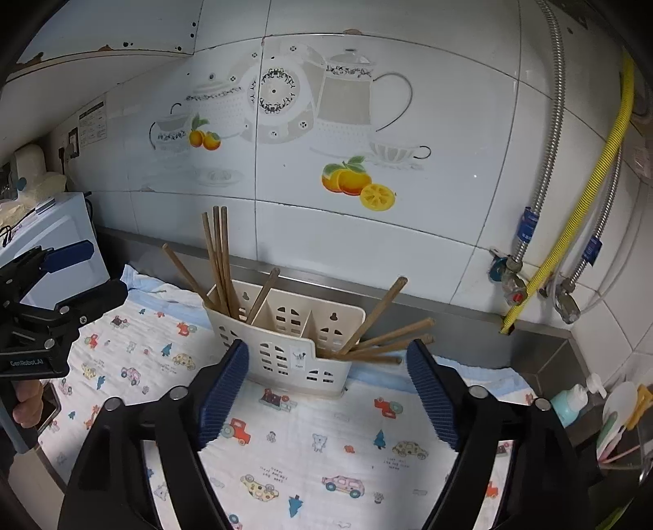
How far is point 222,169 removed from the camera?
33.7 centimetres

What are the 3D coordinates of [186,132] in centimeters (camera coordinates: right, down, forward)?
(-22.4, -23.3, 30.8)

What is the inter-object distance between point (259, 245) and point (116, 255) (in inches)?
17.79

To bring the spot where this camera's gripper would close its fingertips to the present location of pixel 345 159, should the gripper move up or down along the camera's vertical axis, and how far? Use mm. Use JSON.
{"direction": "up", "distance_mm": 186}

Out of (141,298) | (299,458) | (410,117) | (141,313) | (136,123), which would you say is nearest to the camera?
(410,117)

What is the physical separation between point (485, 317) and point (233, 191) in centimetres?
45.6

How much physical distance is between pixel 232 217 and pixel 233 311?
0.155 meters

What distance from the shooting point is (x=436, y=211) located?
0.303 m

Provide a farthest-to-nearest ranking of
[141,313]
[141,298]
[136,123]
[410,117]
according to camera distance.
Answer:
[141,298]
[141,313]
[136,123]
[410,117]

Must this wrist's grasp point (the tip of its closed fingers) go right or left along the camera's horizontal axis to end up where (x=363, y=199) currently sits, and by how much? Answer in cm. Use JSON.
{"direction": "right", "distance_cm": 4.9}

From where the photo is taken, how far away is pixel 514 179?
0.799 feet

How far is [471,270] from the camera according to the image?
335mm

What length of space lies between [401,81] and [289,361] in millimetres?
368

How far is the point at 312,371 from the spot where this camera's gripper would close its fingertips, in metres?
0.194

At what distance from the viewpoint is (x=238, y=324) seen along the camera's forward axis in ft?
0.894

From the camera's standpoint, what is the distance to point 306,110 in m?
0.266

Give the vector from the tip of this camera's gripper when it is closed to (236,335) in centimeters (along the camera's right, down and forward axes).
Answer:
(-11.2, 3.5, 16.2)

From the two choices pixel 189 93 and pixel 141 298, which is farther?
pixel 141 298

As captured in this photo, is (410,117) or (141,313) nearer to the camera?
(410,117)

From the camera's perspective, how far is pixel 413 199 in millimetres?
302

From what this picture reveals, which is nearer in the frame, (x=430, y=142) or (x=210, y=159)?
(x=430, y=142)

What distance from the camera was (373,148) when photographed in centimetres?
27.7

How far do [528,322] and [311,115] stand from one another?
495 millimetres

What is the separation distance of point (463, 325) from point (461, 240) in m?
0.144

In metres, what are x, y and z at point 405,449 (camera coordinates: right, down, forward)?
(0.113, 0.244, 0.282)

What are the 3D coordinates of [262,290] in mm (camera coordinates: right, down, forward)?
(-81, 17, 315)

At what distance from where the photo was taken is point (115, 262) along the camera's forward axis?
0.507 metres
